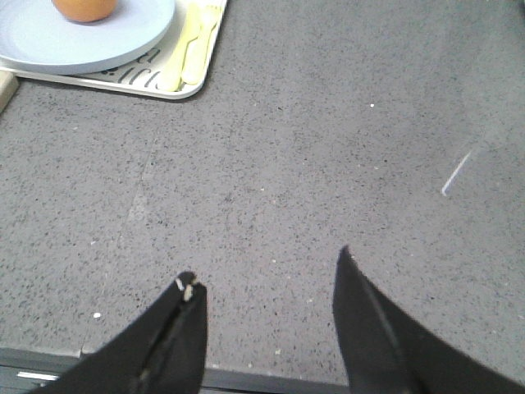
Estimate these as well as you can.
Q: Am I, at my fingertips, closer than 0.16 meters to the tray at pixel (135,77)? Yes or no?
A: No.
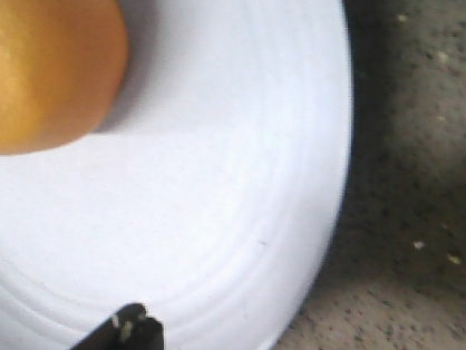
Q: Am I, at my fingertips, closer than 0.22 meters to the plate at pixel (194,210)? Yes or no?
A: Yes.
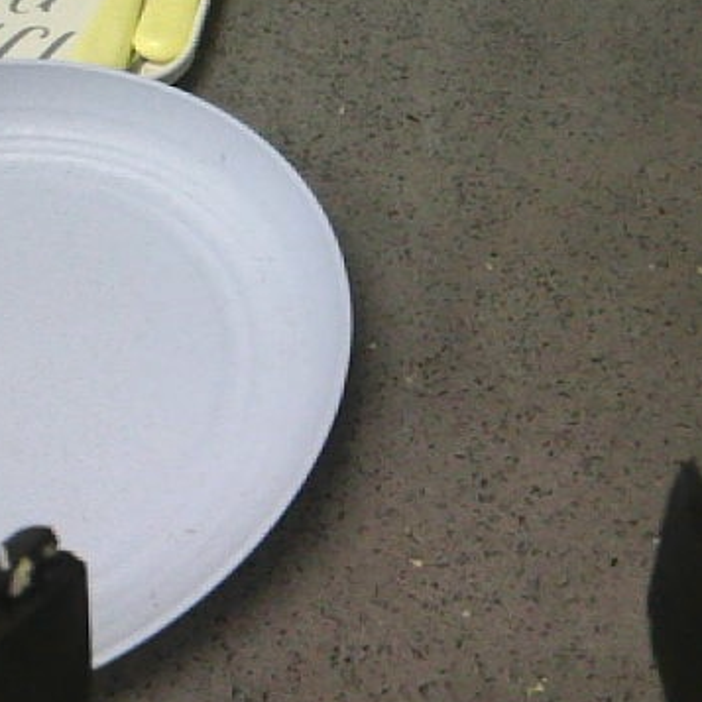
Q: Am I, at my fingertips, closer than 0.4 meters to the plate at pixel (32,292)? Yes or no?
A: Yes.
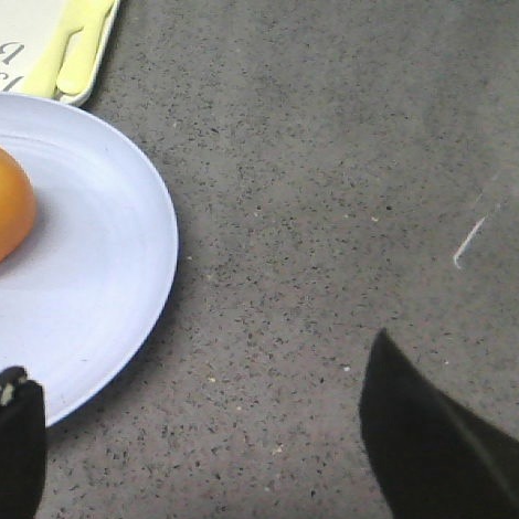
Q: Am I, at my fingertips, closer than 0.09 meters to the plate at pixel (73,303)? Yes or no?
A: No.
